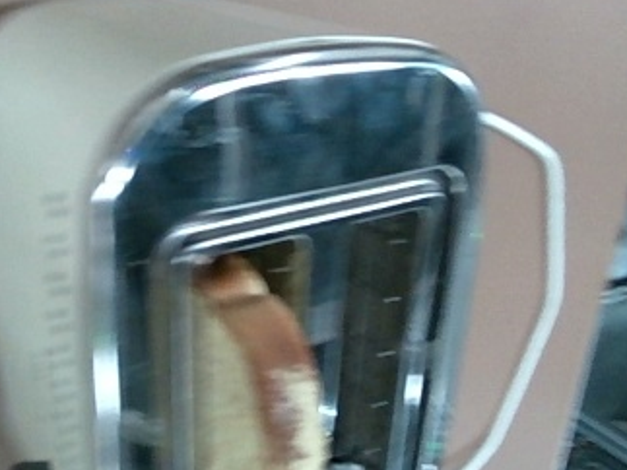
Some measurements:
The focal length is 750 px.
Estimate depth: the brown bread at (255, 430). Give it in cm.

21.4

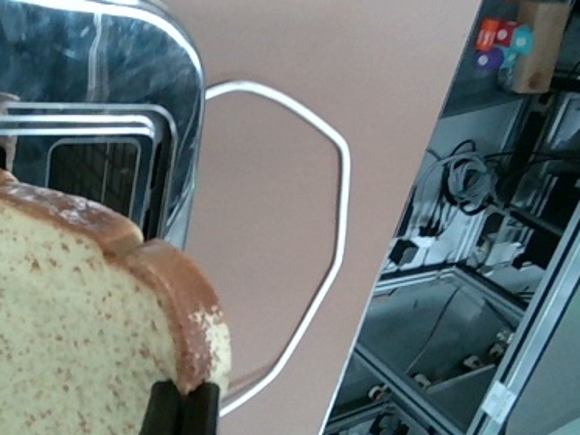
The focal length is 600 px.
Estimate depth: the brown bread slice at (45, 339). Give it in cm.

18.2

